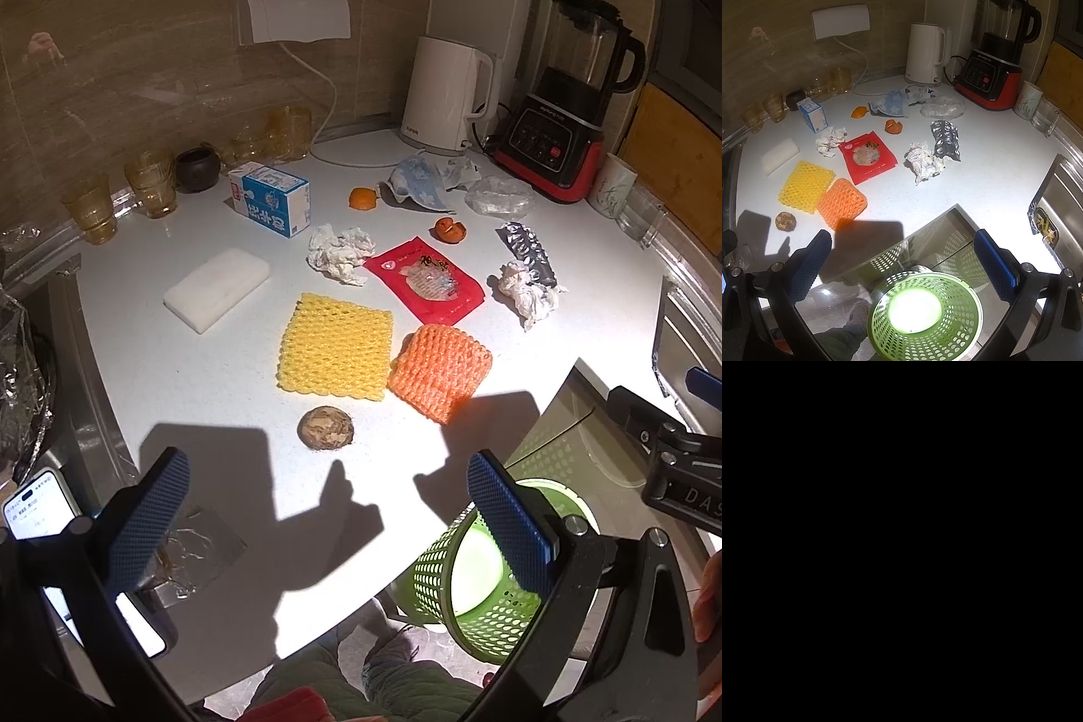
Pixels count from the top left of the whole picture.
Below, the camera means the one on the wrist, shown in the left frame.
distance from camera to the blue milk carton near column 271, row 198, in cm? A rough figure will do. I'd say 35 cm.
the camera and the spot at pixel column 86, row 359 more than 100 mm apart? yes
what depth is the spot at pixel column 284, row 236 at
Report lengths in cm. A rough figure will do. About 39 cm.
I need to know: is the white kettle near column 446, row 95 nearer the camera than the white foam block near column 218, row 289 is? no
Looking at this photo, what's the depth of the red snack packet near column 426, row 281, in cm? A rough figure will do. 36 cm, roughly.
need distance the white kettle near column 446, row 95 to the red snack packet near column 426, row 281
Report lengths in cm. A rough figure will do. Somewhere around 44 cm.
